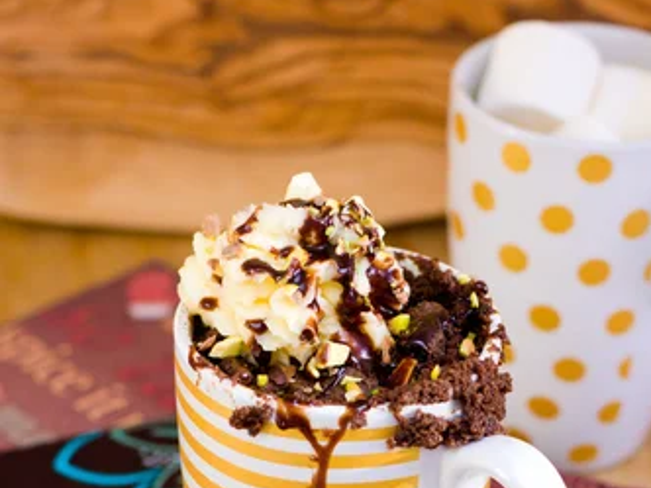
Question: What's the z-distance of the chocolate cake in mug at pixel [344, 465] from the camera (meters)?
Answer: 0.550

Question: What depth would a depth sensor at the camera report for the marshmallow at pixel [540, 75] (meters)?
Answer: 0.717

Question: Kindly provide the distance between the chocolate cake in mug at pixel [344, 465] and the point at [434, 438]. (Unit: meters)
Answer: 0.023

